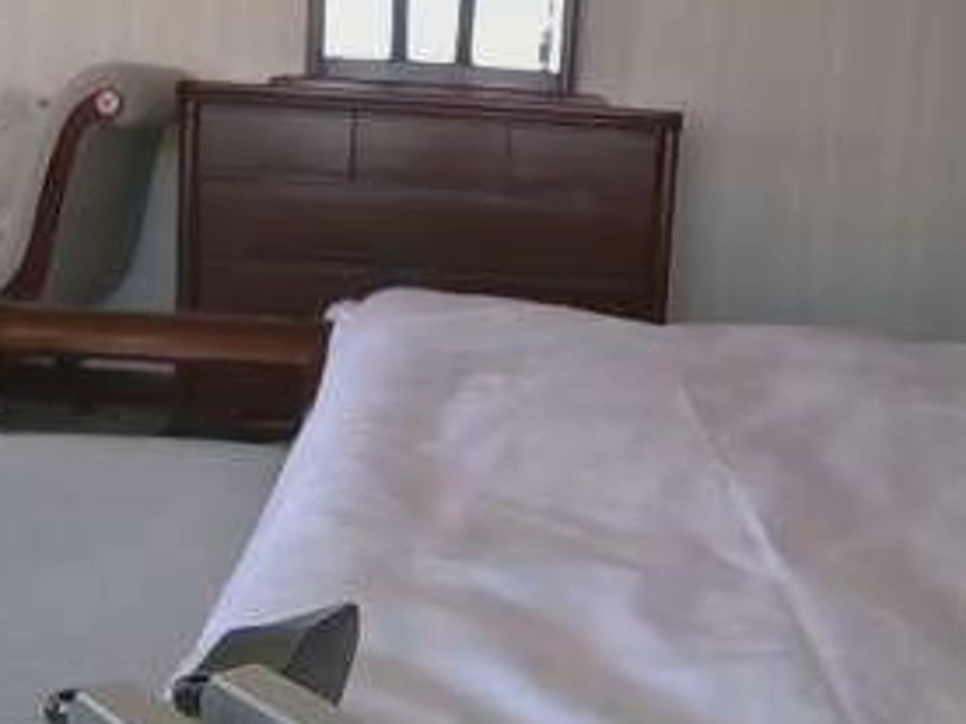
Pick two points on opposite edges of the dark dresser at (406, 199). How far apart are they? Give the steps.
Actual span ≈ 111.9 cm
Endpoints: (185, 196), (671, 204)
Apparent span = √((671 - 185)² + (204 - 196)²) = 486 px
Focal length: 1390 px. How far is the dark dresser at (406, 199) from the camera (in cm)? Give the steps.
Depth = focal length × actual span / apparent span = 1390 × 111.9 / 486 = 320.0 cm
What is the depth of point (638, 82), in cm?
368.0
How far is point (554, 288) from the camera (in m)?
3.249
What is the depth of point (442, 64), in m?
3.595
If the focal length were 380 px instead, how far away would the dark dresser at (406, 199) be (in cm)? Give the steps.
Depth = focal length × actual span / apparent span = 380 × 111.9 / 486 = 87.5 cm
